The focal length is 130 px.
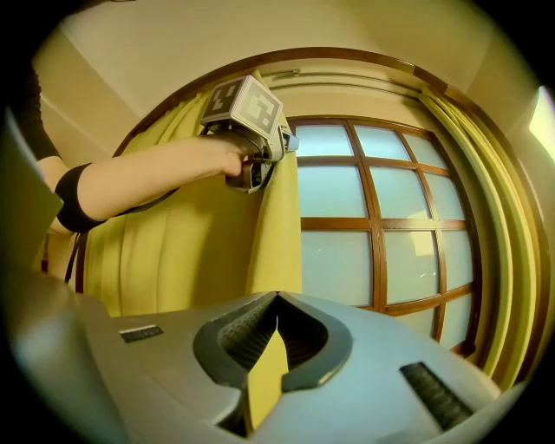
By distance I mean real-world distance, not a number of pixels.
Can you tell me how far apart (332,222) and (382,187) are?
23.7cm

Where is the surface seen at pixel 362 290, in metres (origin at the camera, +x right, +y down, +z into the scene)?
(0.233, 0.188, 0.301)

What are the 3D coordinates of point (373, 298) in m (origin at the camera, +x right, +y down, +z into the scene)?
(0.267, 0.212, 0.287)

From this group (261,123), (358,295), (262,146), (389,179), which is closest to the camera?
(261,123)

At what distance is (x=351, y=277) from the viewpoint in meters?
0.319

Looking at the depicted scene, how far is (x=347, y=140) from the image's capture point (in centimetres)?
47.2

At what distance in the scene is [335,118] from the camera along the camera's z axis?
52.5cm

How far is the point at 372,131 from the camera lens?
18.28 inches

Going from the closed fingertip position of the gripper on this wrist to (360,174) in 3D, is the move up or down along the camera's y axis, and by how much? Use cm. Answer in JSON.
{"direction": "up", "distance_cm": 22.7}

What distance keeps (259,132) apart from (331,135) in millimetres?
505

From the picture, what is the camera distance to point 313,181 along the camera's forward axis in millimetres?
436

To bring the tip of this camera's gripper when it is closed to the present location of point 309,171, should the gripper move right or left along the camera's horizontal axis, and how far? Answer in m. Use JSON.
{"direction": "right", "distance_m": 0.121}

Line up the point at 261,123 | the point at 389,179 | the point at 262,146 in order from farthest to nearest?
the point at 389,179
the point at 262,146
the point at 261,123

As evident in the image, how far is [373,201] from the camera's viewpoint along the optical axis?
370 millimetres

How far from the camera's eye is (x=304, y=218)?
39.7cm

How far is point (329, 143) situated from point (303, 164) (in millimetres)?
165

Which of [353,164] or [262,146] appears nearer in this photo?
[262,146]

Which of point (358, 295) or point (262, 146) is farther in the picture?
point (358, 295)

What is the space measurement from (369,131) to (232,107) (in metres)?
0.670

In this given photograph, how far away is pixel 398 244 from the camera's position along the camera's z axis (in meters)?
0.314

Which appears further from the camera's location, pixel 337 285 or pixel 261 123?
pixel 337 285

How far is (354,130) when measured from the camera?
1.571 feet

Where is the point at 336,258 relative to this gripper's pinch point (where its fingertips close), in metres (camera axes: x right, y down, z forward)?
(0.171, 0.048, 0.238)

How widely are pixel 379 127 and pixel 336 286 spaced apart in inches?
29.39

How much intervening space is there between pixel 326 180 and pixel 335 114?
456 mm

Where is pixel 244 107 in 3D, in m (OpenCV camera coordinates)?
(-0.041, -0.139, 0.124)

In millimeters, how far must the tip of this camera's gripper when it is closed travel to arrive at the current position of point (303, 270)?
269
